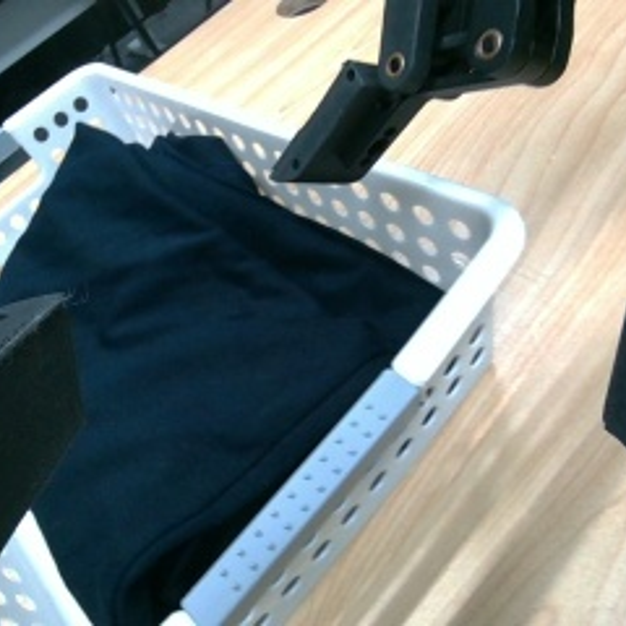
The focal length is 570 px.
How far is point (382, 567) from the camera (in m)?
0.20
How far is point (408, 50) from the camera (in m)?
0.12
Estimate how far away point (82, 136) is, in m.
0.29
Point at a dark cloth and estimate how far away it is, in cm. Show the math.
Position in the image: (246, 316)
Endpoints: (43, 528), (267, 200)
Apparent size = √((267 − 43)² + (528 − 200)²) = 397 px
True size ≈ 15.6 cm
Distance from the camera = focal length × true size ÷ apparent size = 570 × 15.6 ÷ 397 = 22.4 cm
